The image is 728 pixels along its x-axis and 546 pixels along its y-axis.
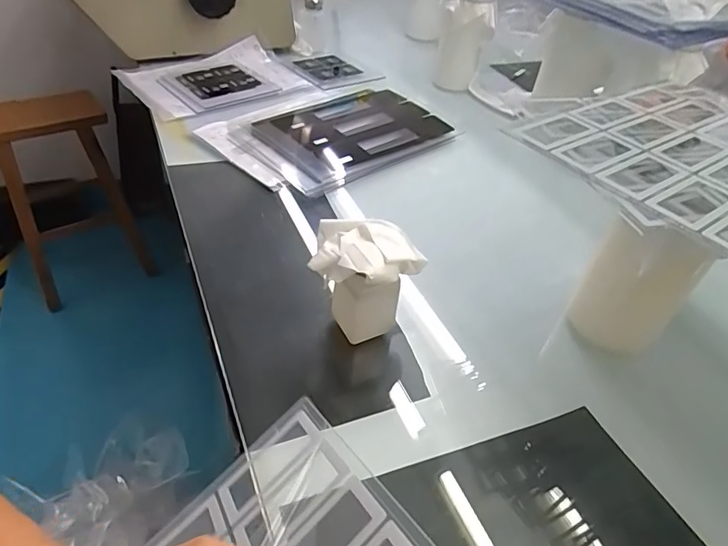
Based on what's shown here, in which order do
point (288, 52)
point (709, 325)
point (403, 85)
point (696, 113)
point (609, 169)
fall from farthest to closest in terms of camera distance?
1. point (403, 85)
2. point (288, 52)
3. point (709, 325)
4. point (696, 113)
5. point (609, 169)

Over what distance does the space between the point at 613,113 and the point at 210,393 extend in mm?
1444

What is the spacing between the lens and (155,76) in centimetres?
101.4

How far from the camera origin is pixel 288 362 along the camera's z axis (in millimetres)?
553

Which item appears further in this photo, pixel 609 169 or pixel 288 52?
pixel 288 52

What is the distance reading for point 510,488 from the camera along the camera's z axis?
0.657m

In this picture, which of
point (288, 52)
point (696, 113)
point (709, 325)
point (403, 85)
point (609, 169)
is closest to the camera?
point (609, 169)

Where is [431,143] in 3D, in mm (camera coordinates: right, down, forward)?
(122, -233, 873)

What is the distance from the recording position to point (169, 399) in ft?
5.241

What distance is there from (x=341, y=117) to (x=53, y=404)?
4.231 ft

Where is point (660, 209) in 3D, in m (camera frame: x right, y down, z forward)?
(0.219, -0.047, 0.360)

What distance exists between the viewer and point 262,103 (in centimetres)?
97.1

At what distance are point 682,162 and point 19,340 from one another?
179.5cm

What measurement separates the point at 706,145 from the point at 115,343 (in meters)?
1.657

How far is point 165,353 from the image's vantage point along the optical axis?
1.637 meters

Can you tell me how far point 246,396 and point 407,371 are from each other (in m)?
0.207

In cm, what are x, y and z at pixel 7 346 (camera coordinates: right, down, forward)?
(-112.0, 23.1, 152.8)

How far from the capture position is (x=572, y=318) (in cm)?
56.3

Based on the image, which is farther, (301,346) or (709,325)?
(709,325)

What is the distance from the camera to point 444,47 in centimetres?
106.9

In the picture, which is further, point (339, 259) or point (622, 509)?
point (622, 509)

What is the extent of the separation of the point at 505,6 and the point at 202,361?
1438mm

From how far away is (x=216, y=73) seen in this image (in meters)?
1.027
